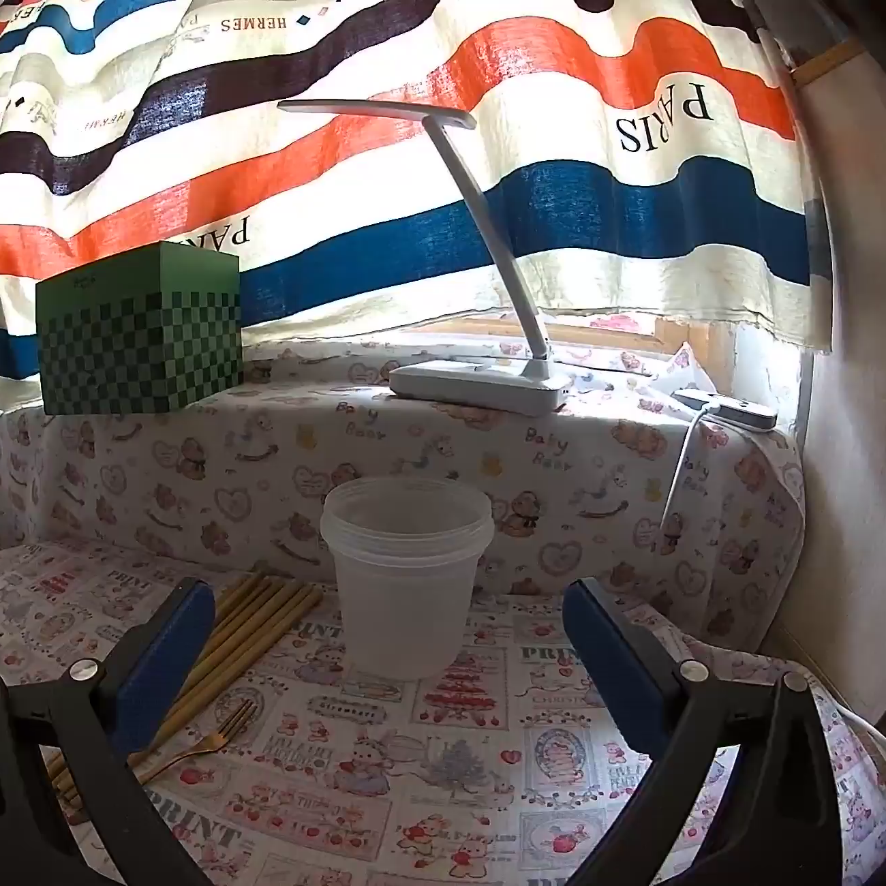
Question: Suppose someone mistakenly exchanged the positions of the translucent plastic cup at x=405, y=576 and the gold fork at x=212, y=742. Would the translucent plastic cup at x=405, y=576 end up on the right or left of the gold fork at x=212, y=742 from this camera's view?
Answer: left

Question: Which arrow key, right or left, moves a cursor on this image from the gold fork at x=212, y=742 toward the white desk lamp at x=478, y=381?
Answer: right

